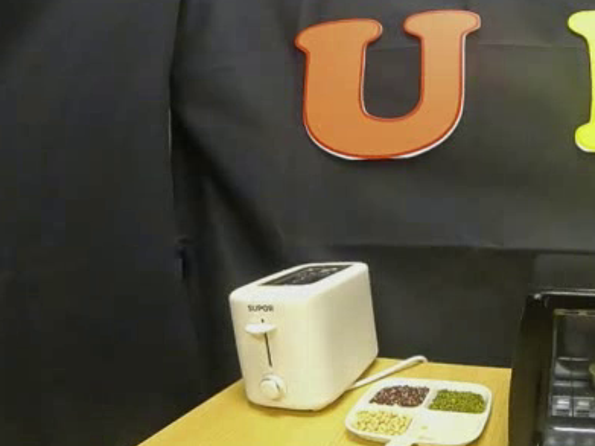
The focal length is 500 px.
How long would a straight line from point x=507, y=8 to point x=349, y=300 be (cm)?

Somewhere around 58.8 cm.

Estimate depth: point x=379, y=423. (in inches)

Depth: 18.4 in.

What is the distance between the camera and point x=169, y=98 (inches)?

Somewhere near 33.6 in.

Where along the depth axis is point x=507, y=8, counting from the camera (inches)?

Depth: 26.9 in.

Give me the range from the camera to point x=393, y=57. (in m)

I'd say 0.756 m.

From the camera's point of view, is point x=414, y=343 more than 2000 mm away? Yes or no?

no

